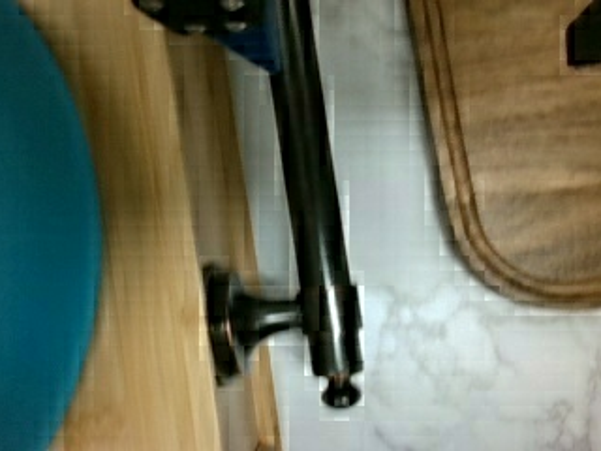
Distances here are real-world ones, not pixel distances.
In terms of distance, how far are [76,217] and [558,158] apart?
23.6cm

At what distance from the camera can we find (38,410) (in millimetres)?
179

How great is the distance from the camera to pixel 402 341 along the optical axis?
31.5 cm

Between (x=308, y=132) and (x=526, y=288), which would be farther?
(x=526, y=288)

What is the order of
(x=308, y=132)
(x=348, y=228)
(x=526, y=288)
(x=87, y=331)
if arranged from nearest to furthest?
(x=87, y=331), (x=308, y=132), (x=526, y=288), (x=348, y=228)

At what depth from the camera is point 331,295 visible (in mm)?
229

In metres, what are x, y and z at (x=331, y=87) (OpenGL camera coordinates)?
(0.017, 0.078, -0.325)

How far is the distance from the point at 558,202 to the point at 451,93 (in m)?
0.079

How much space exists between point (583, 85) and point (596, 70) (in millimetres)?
10

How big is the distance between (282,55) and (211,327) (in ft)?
0.368

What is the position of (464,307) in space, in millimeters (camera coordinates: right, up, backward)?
(89, -44, -313)

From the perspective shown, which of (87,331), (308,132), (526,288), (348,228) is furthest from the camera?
(348,228)

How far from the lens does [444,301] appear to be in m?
0.314

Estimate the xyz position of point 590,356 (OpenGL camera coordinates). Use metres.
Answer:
(0.153, -0.069, -0.307)

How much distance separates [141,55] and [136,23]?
1.1 cm

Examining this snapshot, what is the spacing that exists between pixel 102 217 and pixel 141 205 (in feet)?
0.046

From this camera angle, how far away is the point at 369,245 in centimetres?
31.9

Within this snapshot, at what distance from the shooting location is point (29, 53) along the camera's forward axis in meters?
0.183

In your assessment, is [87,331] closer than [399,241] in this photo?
Yes

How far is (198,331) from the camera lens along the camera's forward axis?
0.633ft

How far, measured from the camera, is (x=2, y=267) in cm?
19.2

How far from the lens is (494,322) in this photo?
31.1cm

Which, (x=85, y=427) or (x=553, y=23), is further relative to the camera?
(x=553, y=23)
